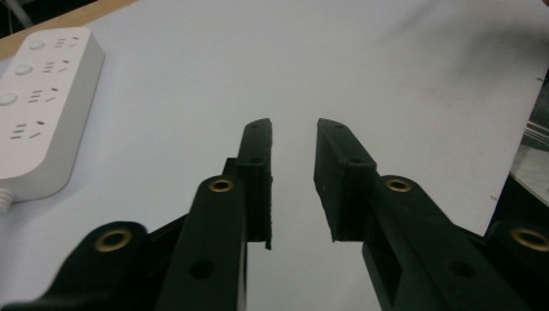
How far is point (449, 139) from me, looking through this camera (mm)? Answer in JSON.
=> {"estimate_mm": 253}
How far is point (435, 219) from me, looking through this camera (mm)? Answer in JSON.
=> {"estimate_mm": 64}
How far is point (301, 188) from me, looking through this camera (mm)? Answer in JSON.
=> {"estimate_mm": 225}
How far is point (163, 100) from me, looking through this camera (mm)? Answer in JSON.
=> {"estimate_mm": 289}
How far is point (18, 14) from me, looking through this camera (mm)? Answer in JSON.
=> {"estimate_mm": 1300}
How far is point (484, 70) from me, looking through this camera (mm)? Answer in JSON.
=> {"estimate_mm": 310}
